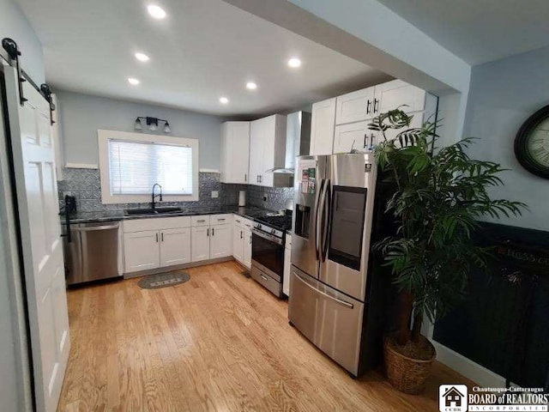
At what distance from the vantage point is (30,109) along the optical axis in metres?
1.36

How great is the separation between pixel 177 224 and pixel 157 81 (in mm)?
1892

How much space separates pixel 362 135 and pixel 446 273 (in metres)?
1.37

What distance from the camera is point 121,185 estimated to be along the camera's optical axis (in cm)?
373

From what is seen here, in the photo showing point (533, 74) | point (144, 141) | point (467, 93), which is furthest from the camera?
point (144, 141)

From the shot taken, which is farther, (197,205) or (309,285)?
(197,205)

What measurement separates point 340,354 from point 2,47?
9.14 feet

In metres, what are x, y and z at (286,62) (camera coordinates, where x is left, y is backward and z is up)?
(-0.11, -2.17, 1.24)

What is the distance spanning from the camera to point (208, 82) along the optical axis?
2.76 m

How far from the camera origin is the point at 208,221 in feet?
13.0

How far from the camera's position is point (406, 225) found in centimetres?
167

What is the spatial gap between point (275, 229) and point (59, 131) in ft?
10.1

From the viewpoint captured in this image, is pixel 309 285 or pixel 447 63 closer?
pixel 447 63

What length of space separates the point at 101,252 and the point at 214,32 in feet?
9.64

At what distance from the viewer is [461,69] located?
1913 mm

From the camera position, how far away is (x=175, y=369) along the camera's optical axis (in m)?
1.96

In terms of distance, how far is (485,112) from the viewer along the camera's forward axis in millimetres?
1910

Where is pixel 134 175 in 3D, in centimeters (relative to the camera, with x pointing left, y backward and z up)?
(214, -382, 46)

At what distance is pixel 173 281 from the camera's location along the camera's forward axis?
344 cm

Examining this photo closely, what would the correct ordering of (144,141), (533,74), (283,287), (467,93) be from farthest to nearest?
(144,141), (283,287), (467,93), (533,74)

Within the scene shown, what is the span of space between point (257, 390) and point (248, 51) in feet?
8.41

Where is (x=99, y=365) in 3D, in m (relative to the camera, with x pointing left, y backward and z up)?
(1.37, -1.96, -1.25)

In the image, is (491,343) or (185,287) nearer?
(491,343)
